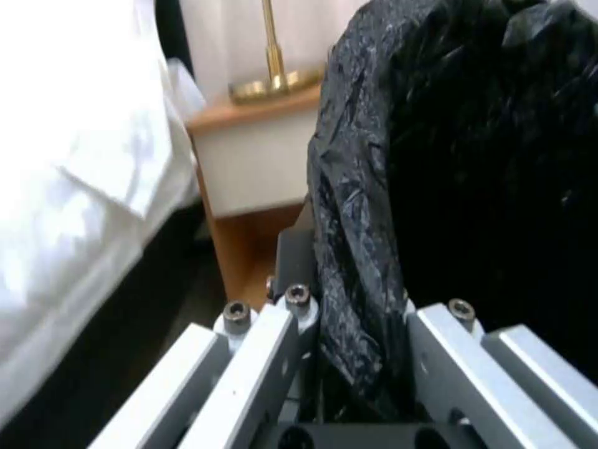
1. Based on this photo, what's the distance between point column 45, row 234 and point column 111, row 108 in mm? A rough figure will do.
145 millimeters.
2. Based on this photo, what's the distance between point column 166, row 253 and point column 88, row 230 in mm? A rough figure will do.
301 millimeters.
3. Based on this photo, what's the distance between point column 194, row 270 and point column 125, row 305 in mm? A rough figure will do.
561 millimeters.
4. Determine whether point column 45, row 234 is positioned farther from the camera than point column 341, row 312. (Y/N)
Y.
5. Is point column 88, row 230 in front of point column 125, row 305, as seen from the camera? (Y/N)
Y.
